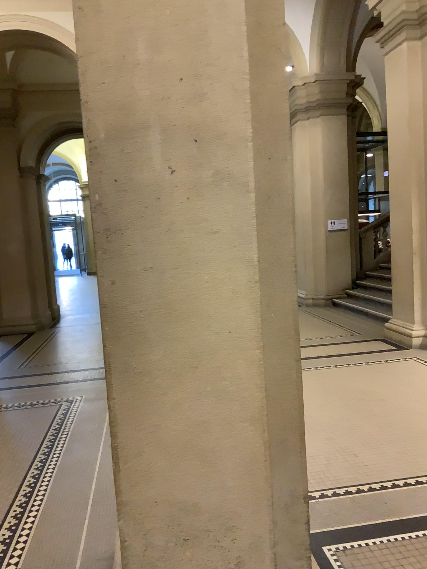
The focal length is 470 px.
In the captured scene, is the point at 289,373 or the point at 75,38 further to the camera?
the point at 289,373

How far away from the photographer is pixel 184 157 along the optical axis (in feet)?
5.03

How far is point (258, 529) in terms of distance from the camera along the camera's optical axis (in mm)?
1673

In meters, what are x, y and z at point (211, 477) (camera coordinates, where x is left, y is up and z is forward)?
(0.00, -0.69, 1.63)

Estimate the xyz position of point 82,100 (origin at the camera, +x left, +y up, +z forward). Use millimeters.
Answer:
(407, 557, 1482)

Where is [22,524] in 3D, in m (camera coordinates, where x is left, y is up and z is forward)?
(1.11, -1.43, 2.76)

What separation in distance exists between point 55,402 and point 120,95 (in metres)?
3.97

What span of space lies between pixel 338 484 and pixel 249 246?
6.80 feet

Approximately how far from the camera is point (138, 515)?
1608 mm

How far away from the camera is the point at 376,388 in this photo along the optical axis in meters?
4.56

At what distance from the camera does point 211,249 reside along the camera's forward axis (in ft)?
5.15

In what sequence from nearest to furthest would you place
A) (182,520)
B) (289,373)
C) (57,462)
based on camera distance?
1. (182,520)
2. (289,373)
3. (57,462)

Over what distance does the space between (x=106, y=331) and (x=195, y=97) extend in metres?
0.81

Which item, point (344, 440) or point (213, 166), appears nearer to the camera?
point (213, 166)

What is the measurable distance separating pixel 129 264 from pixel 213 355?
415 mm

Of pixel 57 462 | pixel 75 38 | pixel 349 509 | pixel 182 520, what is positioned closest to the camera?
pixel 75 38

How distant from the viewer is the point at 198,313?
5.18 feet

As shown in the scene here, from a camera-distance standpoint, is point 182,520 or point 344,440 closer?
point 182,520

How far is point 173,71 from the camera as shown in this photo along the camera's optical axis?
1506mm

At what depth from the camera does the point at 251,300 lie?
1604 mm

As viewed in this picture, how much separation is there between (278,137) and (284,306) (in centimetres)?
62

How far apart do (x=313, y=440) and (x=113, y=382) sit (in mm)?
2531

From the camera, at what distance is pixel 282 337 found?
1.77 metres
